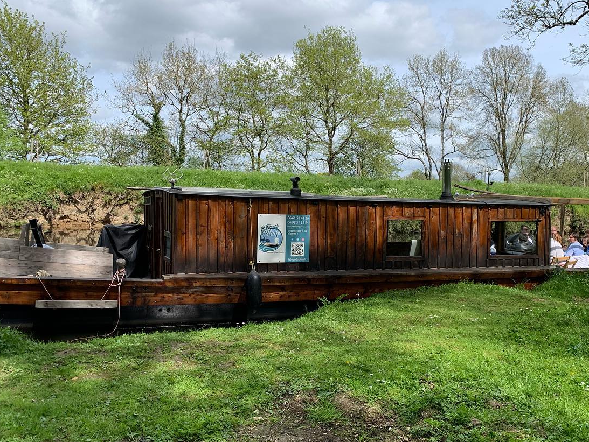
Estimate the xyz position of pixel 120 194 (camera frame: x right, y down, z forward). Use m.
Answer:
(-8.02, -1.20, 24.51)

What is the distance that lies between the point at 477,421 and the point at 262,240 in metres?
6.93

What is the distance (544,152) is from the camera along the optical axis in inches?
1494

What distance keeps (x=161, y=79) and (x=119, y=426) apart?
33295 mm

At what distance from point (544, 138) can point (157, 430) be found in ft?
131

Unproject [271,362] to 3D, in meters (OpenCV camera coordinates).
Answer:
(-0.27, 1.69, 6.08)

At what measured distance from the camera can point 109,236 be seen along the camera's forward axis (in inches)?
454

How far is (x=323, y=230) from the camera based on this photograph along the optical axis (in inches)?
438

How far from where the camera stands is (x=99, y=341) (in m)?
7.41

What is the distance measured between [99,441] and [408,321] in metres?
5.39

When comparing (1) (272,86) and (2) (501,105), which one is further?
(2) (501,105)

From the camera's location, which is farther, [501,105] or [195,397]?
[501,105]

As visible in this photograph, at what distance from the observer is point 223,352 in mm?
6657

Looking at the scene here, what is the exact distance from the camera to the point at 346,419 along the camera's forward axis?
175 inches

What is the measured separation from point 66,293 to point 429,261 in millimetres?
7776

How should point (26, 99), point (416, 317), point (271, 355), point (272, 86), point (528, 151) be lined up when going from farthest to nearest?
point (528, 151) → point (272, 86) → point (26, 99) → point (416, 317) → point (271, 355)

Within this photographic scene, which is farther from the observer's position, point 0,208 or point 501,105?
point 501,105

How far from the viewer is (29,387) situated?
5.13m

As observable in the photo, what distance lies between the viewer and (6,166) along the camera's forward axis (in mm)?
24202

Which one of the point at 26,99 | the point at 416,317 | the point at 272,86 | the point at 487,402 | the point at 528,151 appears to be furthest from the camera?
the point at 528,151

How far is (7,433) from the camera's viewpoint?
157 inches

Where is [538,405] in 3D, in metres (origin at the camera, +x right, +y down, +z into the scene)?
(2.14, 1.62, 4.29)

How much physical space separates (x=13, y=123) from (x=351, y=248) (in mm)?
23950
